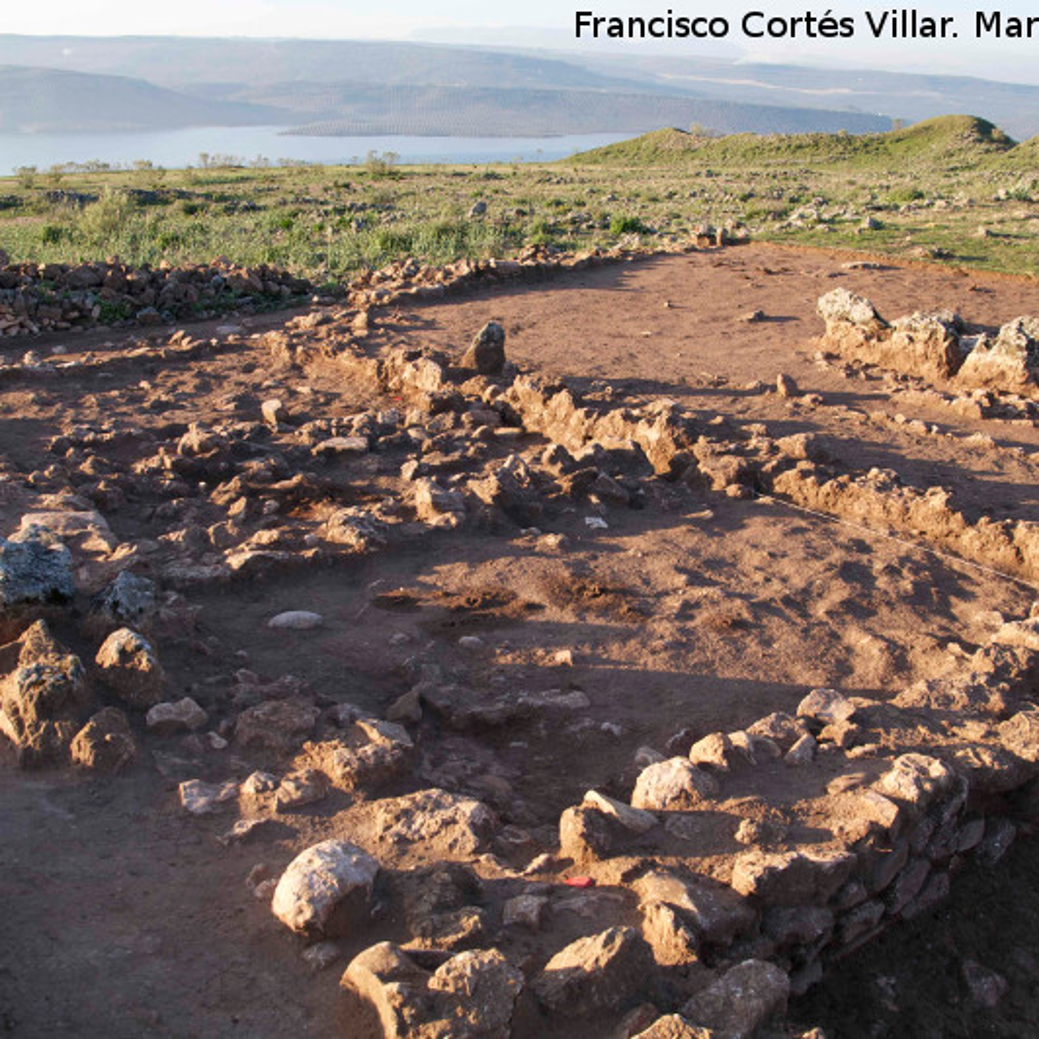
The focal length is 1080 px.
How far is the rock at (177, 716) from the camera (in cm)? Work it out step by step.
Edges: (145, 716), (208, 714)
True size ≈ 26.1 cm
Size in the image = sqrt((208 - 145)^2 + (716 - 714)^2) = 63 px
Distance = focal length * true size / size in the image = 1080 * 26.1 / 63 = 447.4 cm
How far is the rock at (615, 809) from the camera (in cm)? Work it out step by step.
Edges: (583, 798), (655, 826)
True size ≈ 26.9 cm
Size in the image = sqrt((655 - 583)^2 + (826 - 798)^2) = 77 px
Distance = focal length * true size / size in the image = 1080 * 26.9 / 77 = 377.3 cm
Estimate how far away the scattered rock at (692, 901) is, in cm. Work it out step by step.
Edges: (646, 872), (746, 933)
True size ≈ 35.4 cm
Size in the image = sqrt((746 - 646)^2 + (933 - 872)^2) = 117 px
Distance = focal length * true size / size in the image = 1080 * 35.4 / 117 = 326.8 cm
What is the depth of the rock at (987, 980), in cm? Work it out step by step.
Edges: (961, 967), (1006, 992)
True size ≈ 16.8 cm
Size in the image = sqrt((1006 - 961)^2 + (992 - 967)^2) = 51 px
Distance = focal length * true size / size in the image = 1080 * 16.8 / 51 = 355.8 cm
